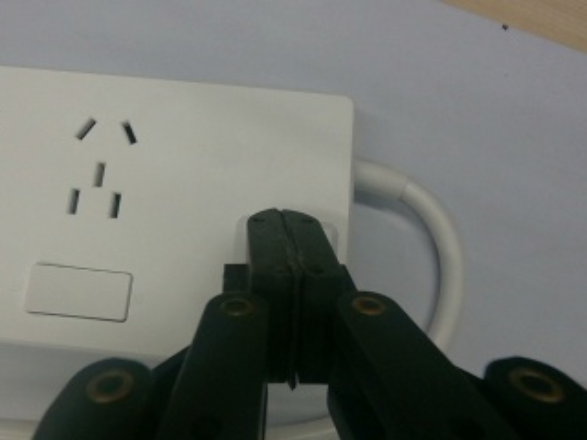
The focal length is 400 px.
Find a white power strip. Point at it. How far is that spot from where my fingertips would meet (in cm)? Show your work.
Where the fingertips would meet: pixel (276, 242), depth ~ 11.2 cm
White power strip: pixel (61, 187), depth ~ 12.1 cm
Forward = object depth - fingertip depth = 12.1 - 11.2 = 0.9 cm
Right of the fingertips ~ -6.4 cm
Down from the fingertips ~ -1.6 cm
Straight-line distance = sqrt(forward**2 + right**2 + down**2) = sqrt(0.9**2 + (-6.4)**2 + (-1.6)**2) = 6.7 cm
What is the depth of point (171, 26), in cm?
15.9
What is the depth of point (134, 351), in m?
0.111
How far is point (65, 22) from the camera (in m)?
0.161
